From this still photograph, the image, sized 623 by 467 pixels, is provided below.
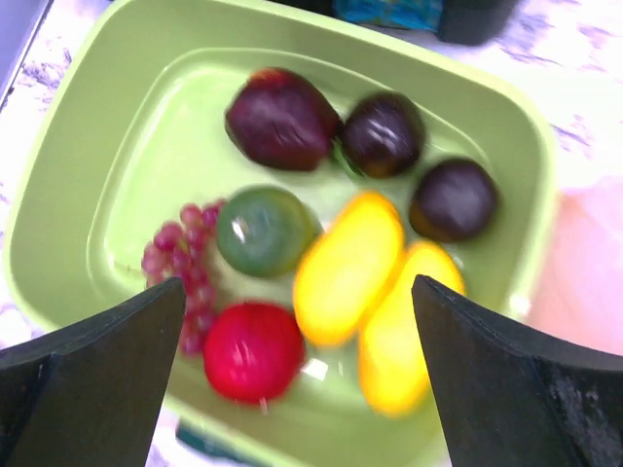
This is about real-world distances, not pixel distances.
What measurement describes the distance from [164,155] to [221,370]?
0.683 ft

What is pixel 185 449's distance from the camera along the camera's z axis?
1.079 feet

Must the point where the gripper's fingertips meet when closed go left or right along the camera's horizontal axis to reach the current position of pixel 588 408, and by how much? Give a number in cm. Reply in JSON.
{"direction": "right", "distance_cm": 4.6}

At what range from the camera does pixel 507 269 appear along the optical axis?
9.26 inches

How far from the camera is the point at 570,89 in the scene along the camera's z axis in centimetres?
29.8

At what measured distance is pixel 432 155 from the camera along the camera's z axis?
307 millimetres

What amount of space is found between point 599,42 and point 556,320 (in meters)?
0.221

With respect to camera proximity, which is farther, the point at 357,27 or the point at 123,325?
the point at 357,27

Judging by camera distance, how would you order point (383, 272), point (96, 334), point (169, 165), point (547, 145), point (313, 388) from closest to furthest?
1. point (96, 334)
2. point (547, 145)
3. point (383, 272)
4. point (313, 388)
5. point (169, 165)

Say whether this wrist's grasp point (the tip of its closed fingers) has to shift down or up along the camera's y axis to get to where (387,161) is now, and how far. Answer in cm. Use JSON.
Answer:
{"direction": "up", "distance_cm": 7.2}

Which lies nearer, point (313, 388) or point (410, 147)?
point (410, 147)

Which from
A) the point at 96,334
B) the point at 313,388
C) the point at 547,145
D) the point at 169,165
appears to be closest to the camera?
the point at 96,334

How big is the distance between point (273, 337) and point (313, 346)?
0.067 m

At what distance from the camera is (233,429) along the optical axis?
24.6 cm

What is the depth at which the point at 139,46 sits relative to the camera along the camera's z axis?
1.031 feet

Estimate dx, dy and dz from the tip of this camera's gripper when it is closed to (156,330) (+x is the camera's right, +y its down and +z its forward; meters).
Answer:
(-0.044, 0.011, -0.028)

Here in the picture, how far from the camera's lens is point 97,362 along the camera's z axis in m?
0.089

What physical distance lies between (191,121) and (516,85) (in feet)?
0.924

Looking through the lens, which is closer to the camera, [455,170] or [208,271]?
[455,170]

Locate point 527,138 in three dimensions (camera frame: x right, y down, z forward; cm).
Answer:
(13.2, -6.0, 23.4)

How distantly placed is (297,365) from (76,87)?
271mm

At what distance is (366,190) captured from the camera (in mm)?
317

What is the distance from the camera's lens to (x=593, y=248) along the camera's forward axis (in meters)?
0.286

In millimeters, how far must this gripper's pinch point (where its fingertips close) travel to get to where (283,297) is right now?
178

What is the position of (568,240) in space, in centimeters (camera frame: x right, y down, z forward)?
(19.4, 0.4, 28.9)

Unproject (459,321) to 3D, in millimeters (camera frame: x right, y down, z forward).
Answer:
(39, 23, 102)

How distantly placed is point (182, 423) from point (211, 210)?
17.4cm
